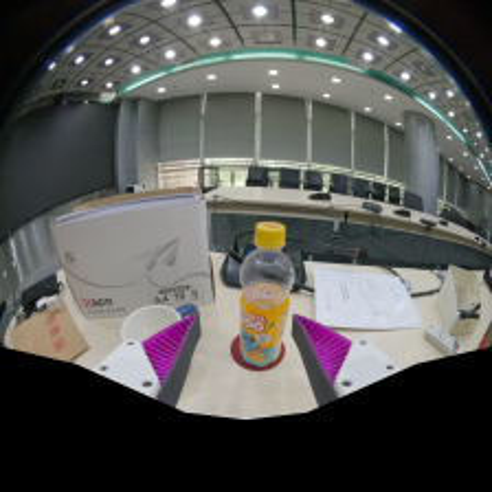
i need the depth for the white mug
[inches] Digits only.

9.9

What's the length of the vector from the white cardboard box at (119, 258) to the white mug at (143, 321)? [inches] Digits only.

4.4

